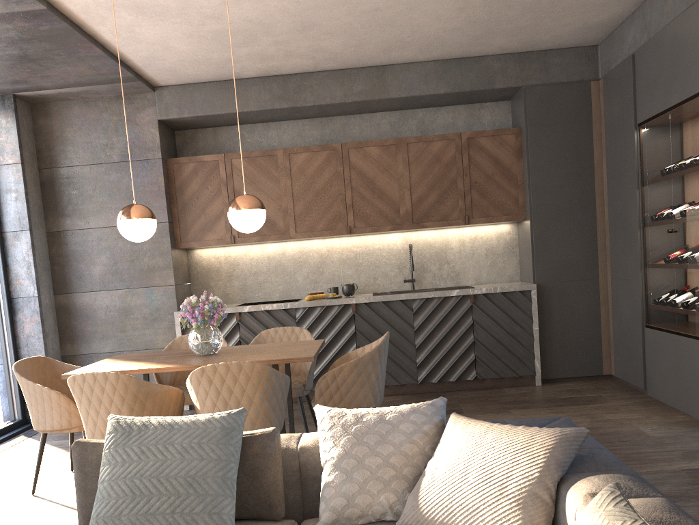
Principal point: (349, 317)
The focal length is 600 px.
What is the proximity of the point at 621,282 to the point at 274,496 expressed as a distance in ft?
13.7

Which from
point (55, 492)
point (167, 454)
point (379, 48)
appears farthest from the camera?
point (379, 48)

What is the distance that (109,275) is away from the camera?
5.80 metres

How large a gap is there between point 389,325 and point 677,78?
295 centimetres

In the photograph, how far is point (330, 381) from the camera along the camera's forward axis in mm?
3527

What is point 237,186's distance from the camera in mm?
5818

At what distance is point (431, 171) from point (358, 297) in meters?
1.39

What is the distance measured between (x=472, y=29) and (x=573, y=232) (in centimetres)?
201

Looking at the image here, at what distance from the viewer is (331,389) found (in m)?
3.55

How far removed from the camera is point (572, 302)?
5.63 m

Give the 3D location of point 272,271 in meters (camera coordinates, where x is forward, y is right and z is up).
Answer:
(6.23, -0.80, 0.48)

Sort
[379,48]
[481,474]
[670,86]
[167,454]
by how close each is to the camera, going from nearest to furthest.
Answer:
[481,474]
[167,454]
[670,86]
[379,48]

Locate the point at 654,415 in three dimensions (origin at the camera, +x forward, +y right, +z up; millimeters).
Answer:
(4385, 2217, -713)

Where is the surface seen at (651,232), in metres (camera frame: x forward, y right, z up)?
(4.73, 2.37, 0.67)

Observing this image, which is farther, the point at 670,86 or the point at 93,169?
the point at 93,169

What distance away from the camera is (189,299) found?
3789mm

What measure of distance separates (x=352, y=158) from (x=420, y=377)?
2.18 meters

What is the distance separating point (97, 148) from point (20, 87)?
30.6 inches

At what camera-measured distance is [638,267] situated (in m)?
4.93

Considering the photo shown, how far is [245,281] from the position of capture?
6248mm

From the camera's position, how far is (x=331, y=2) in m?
4.12

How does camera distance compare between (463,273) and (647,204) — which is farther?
(463,273)

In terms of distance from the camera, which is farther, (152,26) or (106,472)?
(152,26)
